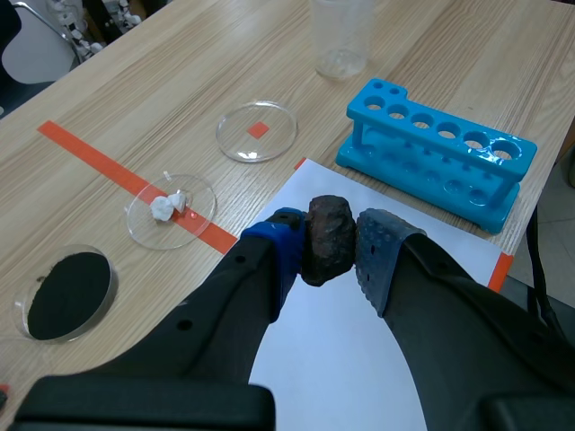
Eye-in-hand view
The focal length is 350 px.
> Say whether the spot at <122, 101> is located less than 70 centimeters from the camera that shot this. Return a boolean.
True
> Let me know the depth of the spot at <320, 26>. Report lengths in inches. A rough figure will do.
The spot at <320, 26> sits about 16 inches away.
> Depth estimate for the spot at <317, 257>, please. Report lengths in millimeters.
Estimated at 142 millimeters.
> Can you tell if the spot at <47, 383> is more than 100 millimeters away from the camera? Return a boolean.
False
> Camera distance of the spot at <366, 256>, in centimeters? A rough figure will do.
Looks like 14 centimeters.
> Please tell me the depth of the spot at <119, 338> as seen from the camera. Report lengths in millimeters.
Maybe 291 millimeters.
